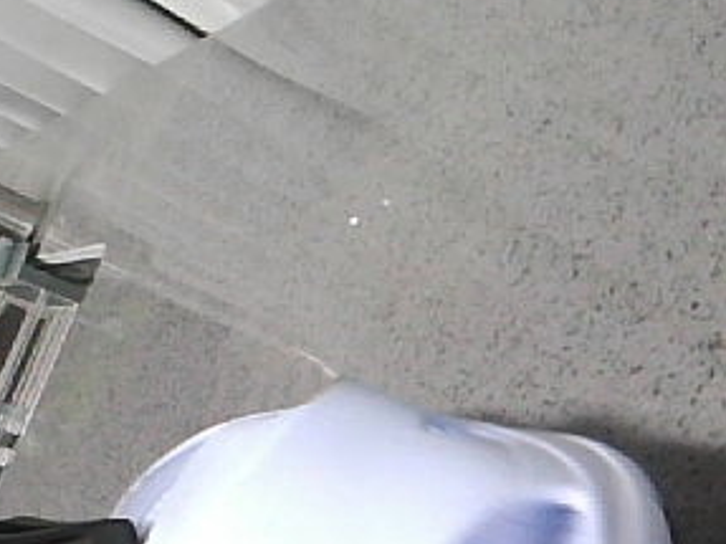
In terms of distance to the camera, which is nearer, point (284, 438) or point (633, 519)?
point (633, 519)

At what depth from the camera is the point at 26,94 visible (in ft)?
4.49

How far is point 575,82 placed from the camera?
459mm

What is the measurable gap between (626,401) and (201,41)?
0.73 metres

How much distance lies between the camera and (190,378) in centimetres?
67.2

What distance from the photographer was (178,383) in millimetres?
684

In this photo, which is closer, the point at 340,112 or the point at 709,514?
the point at 709,514

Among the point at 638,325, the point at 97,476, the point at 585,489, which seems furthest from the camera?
the point at 97,476

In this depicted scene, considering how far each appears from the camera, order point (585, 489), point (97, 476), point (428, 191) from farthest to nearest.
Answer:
1. point (97, 476)
2. point (428, 191)
3. point (585, 489)

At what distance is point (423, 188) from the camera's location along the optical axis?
529 mm

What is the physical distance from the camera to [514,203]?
45.6 cm

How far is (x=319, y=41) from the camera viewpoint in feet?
2.45

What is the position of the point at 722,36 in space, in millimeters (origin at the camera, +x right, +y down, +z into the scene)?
(114, -75, 392)

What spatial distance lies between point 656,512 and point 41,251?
0.98 metres

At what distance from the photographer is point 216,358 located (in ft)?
2.14

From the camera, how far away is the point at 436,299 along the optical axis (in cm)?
47.4

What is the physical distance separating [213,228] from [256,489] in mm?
469

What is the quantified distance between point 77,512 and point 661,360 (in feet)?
1.57

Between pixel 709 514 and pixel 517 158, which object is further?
pixel 517 158

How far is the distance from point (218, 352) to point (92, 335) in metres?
0.27

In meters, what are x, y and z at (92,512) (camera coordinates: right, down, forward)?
(-0.152, 0.136, 0.708)

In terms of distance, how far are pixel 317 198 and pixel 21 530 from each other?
0.791 feet

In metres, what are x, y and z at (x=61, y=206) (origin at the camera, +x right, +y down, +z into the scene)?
(-0.279, -0.060, 1.185)
